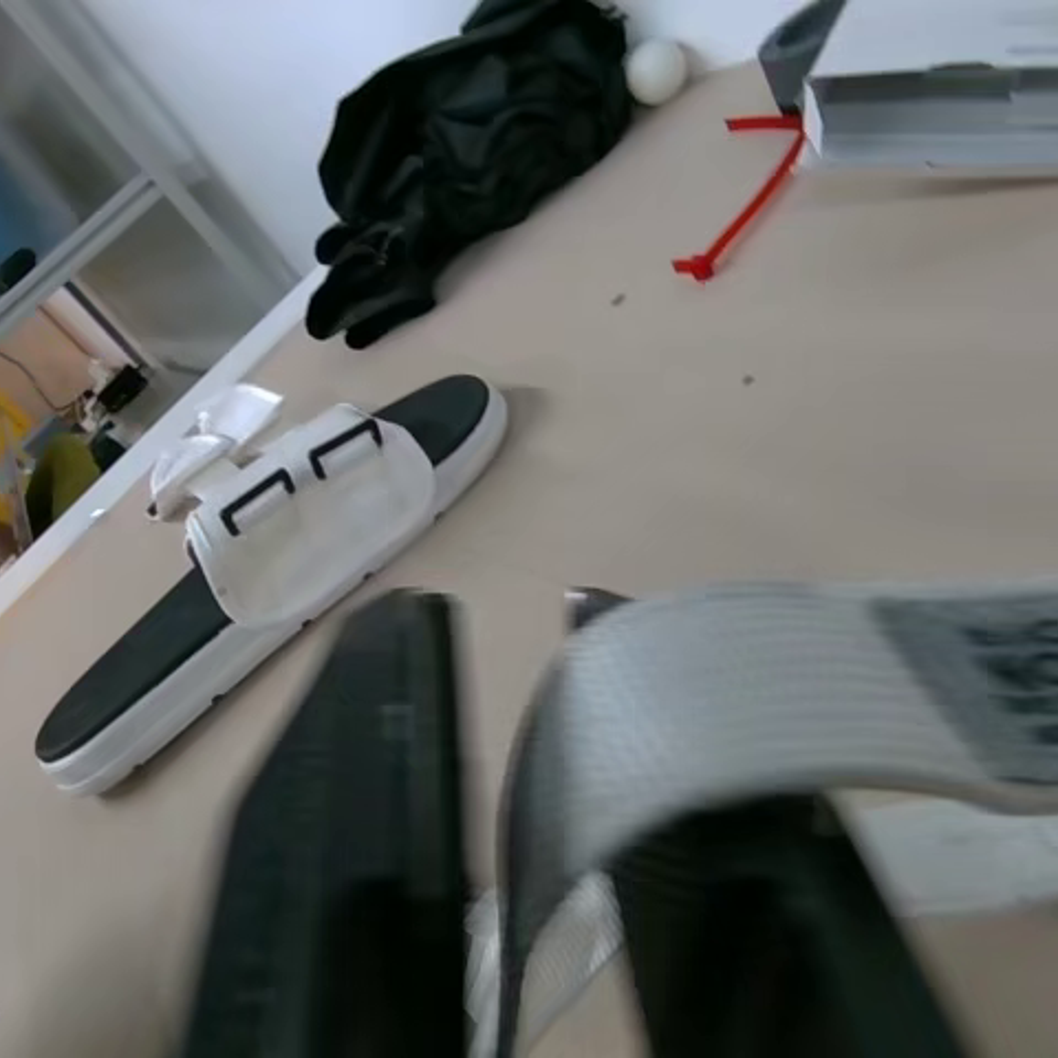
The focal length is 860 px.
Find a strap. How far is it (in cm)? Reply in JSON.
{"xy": [287, 530], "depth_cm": 35.0}
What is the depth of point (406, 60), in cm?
58.3
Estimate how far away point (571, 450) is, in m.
0.344
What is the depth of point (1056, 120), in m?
0.289
